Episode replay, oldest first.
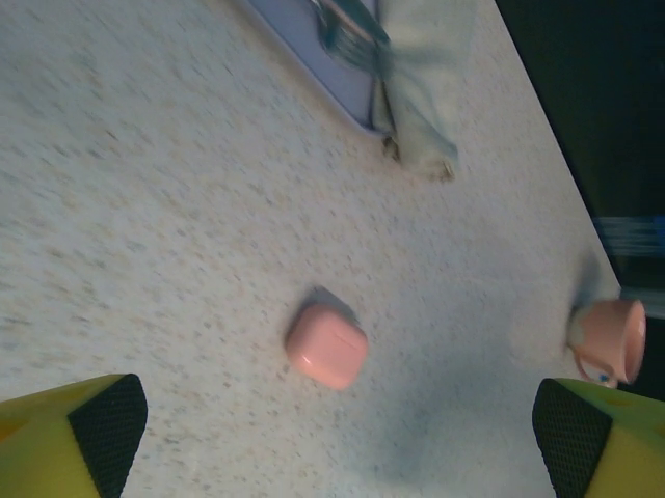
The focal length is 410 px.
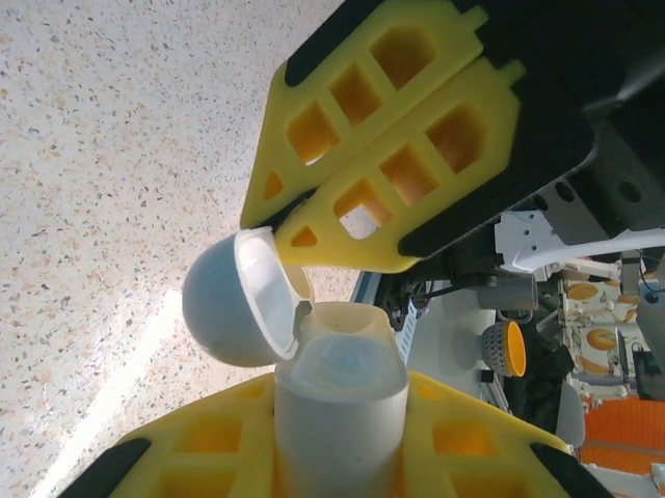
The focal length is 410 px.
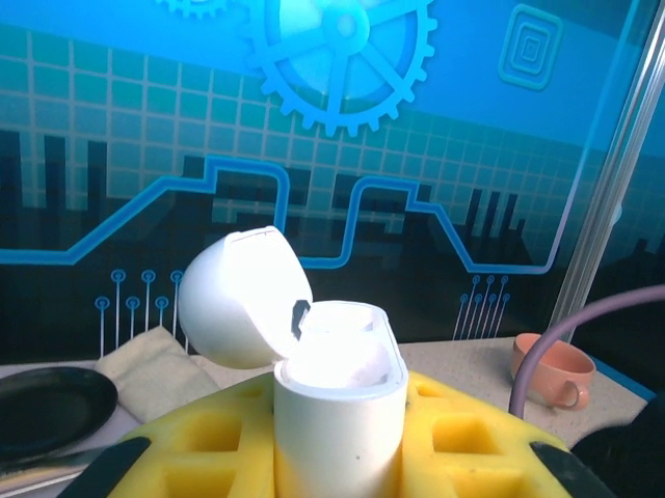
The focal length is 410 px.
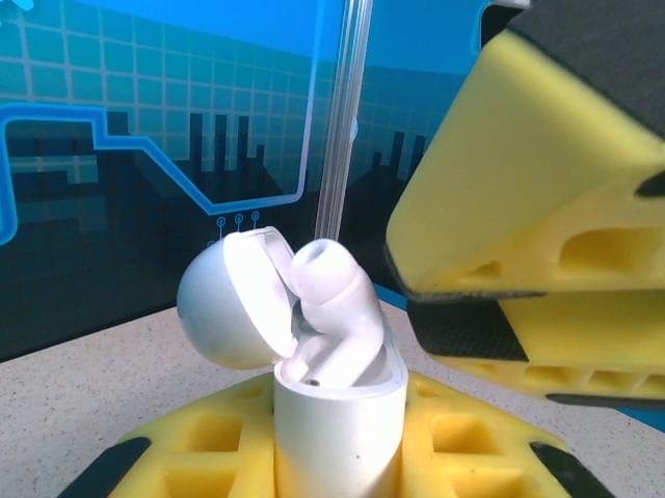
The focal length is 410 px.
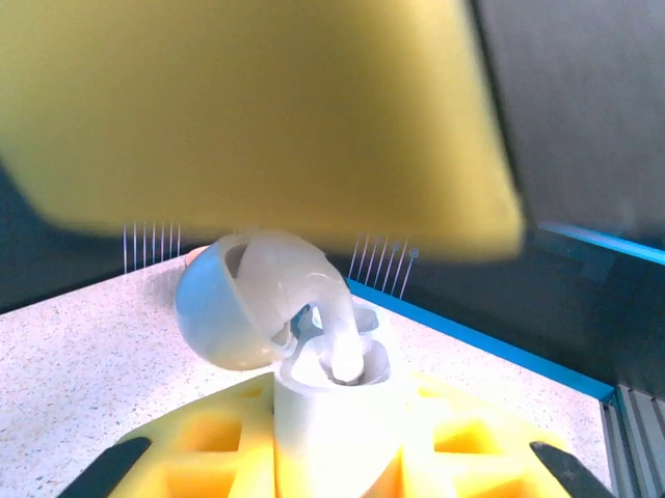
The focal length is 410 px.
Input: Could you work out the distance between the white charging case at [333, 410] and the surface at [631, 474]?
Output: 56.5 cm
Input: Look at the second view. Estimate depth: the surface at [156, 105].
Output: 25.8 cm
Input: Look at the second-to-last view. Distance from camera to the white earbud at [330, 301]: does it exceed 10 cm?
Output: no
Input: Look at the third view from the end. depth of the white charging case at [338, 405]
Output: 5.6 cm
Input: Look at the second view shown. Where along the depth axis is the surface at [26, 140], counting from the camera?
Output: 19.5 cm
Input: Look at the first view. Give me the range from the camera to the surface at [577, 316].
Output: 60.1 cm
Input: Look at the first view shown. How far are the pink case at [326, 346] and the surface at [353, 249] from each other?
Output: 7.5 cm
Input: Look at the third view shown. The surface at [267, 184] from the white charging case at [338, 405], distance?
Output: 53.7 cm
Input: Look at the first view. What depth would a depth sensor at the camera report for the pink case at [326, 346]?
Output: 25.3 cm
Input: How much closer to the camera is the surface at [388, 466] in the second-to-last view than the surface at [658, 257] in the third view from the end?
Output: 67.1 cm
